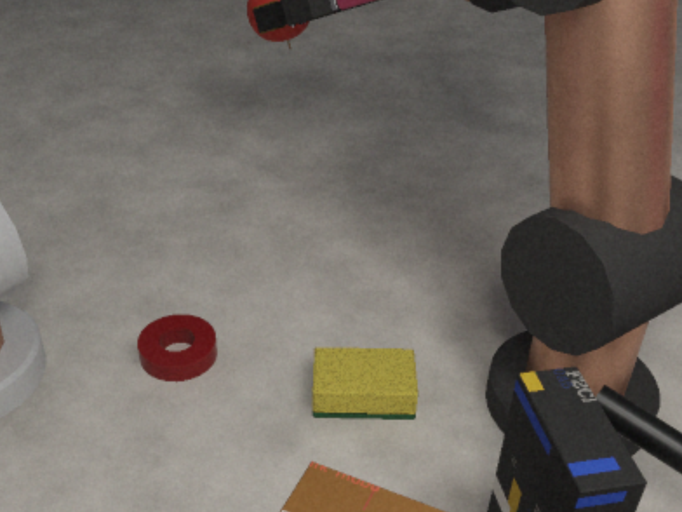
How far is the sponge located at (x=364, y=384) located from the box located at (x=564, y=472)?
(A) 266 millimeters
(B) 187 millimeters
A
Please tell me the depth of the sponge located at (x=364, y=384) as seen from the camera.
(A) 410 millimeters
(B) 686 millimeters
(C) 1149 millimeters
B
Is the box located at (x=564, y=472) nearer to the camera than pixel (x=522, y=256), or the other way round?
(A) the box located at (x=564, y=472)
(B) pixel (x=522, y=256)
A
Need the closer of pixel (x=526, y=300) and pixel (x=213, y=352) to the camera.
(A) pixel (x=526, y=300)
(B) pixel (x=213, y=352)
A
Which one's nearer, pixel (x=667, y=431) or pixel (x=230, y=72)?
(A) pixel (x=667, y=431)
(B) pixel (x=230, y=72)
A
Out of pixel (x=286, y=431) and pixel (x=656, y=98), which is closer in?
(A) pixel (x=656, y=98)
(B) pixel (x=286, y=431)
A
